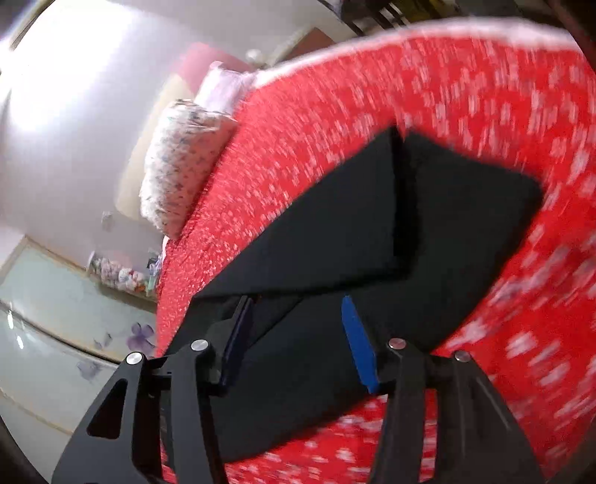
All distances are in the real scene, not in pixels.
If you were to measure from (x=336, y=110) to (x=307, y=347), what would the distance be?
314 millimetres

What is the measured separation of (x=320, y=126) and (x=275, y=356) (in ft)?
1.044

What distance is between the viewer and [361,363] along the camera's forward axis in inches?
2.97

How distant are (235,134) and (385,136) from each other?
88.8 centimetres

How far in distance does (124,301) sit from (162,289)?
1.308m

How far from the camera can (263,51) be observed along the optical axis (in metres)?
1.235

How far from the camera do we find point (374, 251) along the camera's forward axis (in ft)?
0.541

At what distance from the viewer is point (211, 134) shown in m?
0.874

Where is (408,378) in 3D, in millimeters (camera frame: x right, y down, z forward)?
(34, 41, 55)

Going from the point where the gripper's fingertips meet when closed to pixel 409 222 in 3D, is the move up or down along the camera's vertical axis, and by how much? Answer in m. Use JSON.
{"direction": "up", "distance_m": 0.051}

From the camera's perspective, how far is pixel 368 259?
0.167 meters

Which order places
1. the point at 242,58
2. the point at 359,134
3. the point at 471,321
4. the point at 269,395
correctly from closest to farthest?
the point at 471,321, the point at 269,395, the point at 359,134, the point at 242,58

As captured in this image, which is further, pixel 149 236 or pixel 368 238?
pixel 149 236

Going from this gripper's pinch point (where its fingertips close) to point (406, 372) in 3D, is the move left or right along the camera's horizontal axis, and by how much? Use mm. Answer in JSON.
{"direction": "right", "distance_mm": 32}

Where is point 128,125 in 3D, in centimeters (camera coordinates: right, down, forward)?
(-131.2, -91.0, 124.7)

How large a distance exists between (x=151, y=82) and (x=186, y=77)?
1.018ft

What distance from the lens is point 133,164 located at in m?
1.379

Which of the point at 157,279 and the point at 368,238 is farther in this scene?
the point at 157,279

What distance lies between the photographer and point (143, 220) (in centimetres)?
162.8

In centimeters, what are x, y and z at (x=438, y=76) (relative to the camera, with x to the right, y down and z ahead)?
(14.5, -17.2, 15.6)

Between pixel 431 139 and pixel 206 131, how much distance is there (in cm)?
95.2

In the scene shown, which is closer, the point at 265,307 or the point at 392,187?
the point at 392,187

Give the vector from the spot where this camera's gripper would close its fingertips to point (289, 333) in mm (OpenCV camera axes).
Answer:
(-9, 52, 82)

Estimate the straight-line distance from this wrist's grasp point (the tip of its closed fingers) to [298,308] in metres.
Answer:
0.091

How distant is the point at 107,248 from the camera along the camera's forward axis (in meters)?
1.698

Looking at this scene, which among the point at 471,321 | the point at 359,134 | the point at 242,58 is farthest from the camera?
the point at 242,58

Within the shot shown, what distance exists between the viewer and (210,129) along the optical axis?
86.0cm
